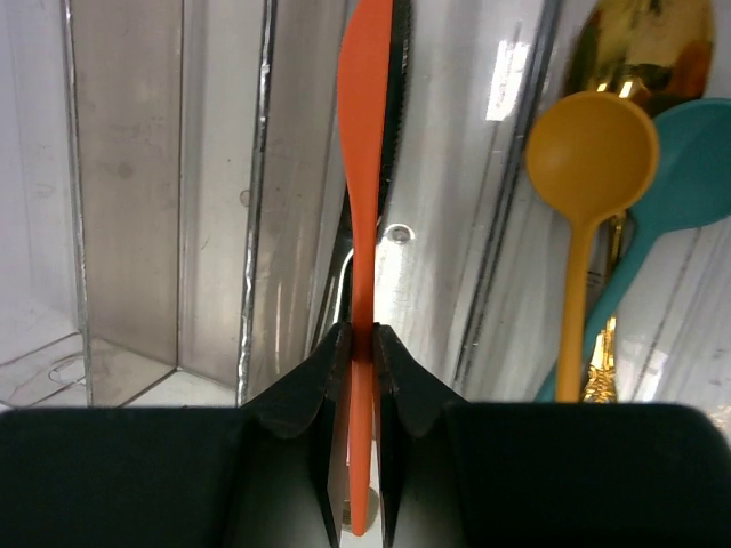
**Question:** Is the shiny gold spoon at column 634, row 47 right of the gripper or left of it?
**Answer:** I'm going with right.

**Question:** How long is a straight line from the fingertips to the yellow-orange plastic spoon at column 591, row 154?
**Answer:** The fingertips are 9.8 cm from the yellow-orange plastic spoon at column 591, row 154.

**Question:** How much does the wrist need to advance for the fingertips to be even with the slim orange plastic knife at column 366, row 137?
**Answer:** Still 2.9 cm.

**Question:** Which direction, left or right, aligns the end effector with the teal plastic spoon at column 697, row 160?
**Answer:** From what I can see, right.

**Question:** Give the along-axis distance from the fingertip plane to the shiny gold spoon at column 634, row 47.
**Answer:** 5.3 cm along the approach axis.

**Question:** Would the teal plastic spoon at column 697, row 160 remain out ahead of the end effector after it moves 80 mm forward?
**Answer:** No

